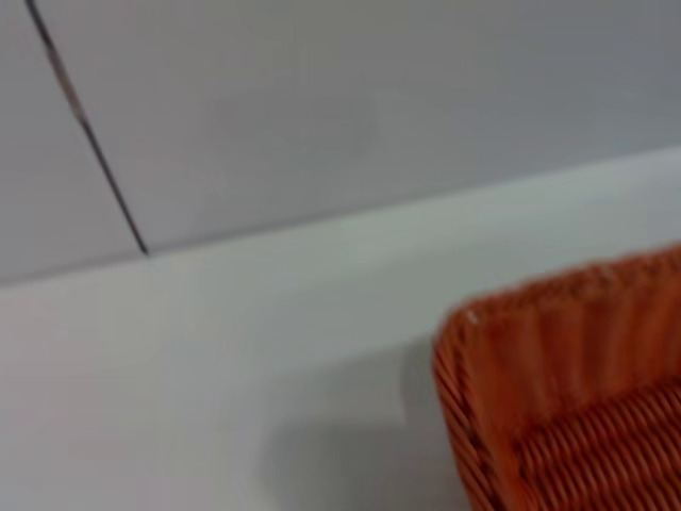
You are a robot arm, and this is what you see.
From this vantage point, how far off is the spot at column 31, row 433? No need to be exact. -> About 393 mm.
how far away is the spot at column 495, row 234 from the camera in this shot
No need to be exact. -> About 467 mm.
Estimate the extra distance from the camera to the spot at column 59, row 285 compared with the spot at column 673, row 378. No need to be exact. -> About 84 mm.
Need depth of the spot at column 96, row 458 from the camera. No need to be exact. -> About 379 mm.
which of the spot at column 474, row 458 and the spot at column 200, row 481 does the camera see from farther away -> The spot at column 200, row 481.
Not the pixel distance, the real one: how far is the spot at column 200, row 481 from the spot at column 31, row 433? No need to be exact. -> About 113 mm.
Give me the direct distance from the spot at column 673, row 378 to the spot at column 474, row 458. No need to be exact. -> About 177 mm.
